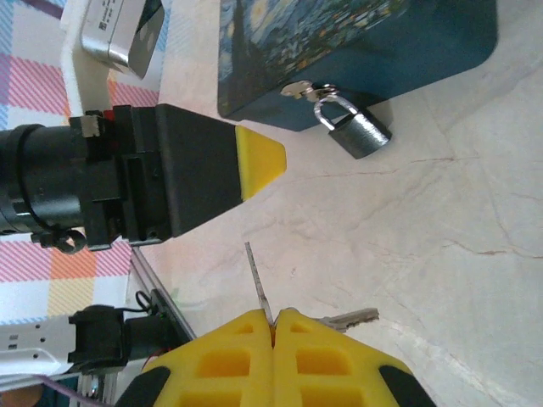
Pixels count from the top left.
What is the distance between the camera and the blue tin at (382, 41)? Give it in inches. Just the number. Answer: 6.0
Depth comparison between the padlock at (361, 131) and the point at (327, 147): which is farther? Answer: point at (327, 147)
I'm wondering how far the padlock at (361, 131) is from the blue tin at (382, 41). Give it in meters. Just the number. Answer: 0.067
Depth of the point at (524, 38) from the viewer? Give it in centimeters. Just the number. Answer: 16.0
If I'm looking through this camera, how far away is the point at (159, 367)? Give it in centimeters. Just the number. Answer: 6.4
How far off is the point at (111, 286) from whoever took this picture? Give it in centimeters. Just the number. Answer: 78.7
